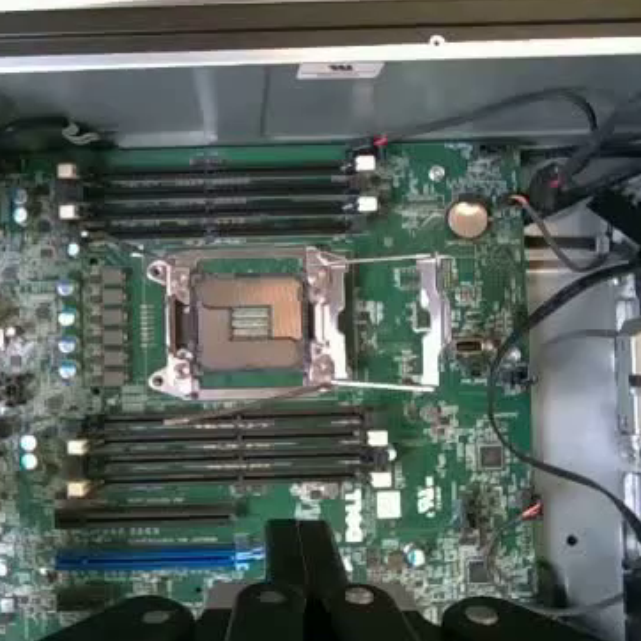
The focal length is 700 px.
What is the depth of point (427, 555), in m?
0.353
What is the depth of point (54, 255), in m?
0.359
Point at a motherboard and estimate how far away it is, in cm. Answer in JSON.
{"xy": [216, 342], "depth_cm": 35.6}
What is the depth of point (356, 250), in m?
0.360
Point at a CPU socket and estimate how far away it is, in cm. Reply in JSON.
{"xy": [252, 316], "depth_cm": 35.7}
